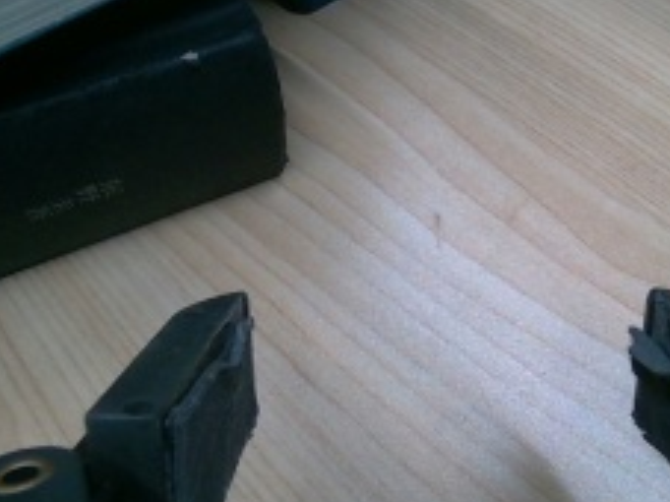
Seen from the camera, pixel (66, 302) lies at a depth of 14 centimetres.
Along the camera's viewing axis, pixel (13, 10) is 10 centimetres out.
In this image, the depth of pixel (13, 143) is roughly 12 centimetres.
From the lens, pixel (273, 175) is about 15 centimetres away.
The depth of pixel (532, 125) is 16 centimetres.
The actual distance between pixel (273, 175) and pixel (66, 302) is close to 5 centimetres.
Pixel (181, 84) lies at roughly 12 centimetres from the camera.
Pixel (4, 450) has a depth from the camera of 12 centimetres.
